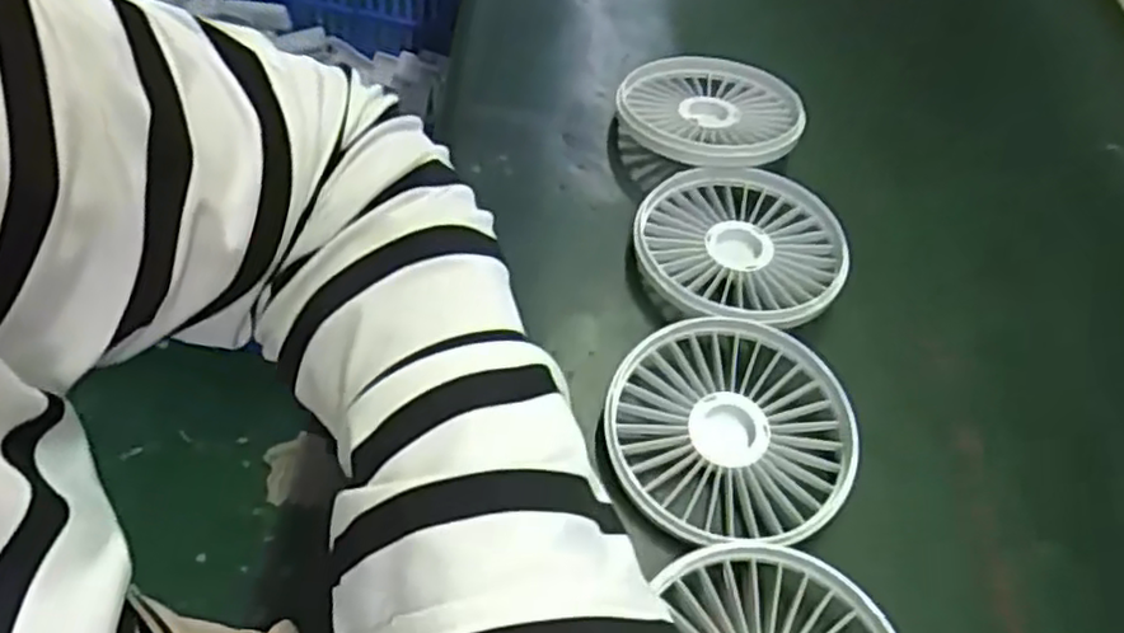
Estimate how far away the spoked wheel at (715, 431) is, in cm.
30.4
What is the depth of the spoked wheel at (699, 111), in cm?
41.3
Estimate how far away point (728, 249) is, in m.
0.351
